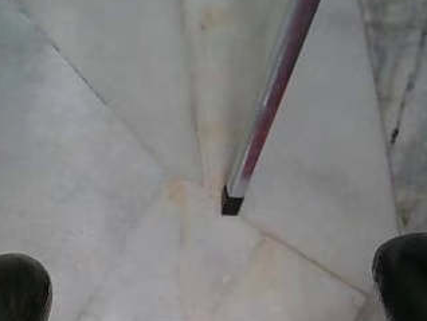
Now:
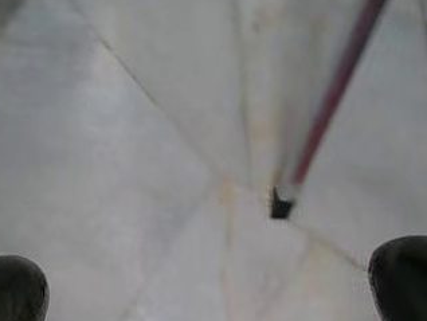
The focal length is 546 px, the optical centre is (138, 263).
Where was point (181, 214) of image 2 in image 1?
[134, 212]
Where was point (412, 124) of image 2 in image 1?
[355, 120]
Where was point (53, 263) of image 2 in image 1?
hidden
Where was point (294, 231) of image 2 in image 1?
[245, 227]
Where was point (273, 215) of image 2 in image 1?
[224, 211]
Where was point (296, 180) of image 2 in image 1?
[244, 177]
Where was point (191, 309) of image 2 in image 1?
[146, 306]
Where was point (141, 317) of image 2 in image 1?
[97, 316]
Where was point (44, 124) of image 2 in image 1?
out of view
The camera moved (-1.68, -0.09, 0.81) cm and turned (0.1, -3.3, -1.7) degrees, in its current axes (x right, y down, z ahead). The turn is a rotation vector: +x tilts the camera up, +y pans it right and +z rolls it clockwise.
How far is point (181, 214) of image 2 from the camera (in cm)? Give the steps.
Same point in image 1: (134, 212)
Lens distortion: small
Corrected for the turn = (134, 212) rotated by (-0.1, 3.3, 1.7) degrees = (167, 213)
Parallax in x = 167 - 181 = -14 px
Pixels from centre = 167 - 138 = 29 px
Depth = (focal length * move right - pixels from centre * move ahead) / parallax = (546 * (-1.68) - 29 * 0.81) / (-14) = (-917.28 - 23.49) / (-14) = -940.77 / (-14) = 67.2 cm
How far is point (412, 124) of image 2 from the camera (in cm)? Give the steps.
Same point in image 1: (355, 120)
Lens distortion: small
Corrected for the turn = (355, 120) rotated by (-0.1, 3.3, 1.7) degrees = (396, 125)
Parallax in x = 396 - 412 = -16 px
Pixels from centre = 396 - 138 = 258 px
Depth = (focal length * move right - pixels from centre * move ahead) / parallax = (546 * (-1.68) - 258 * 0.81) / (-16) = (-917.28 - 208.98) / (-16) = -1126.26 / (-16) = 70.4 cm
